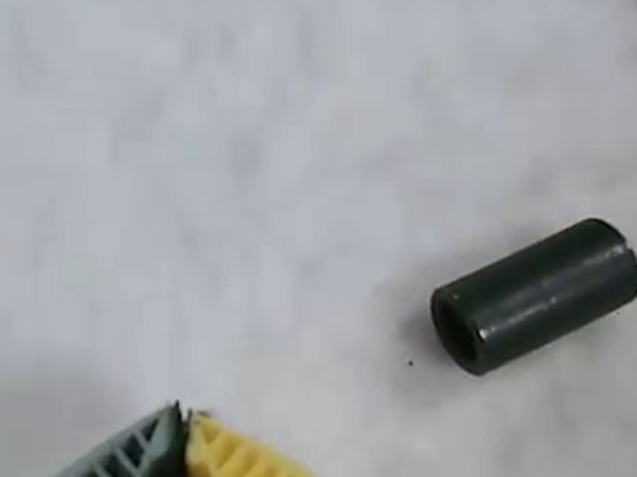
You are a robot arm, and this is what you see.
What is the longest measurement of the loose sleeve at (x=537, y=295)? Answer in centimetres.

approximately 4 cm

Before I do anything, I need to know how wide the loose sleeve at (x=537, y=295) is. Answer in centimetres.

approximately 2 cm

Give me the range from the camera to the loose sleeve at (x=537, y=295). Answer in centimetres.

approximately 15 cm

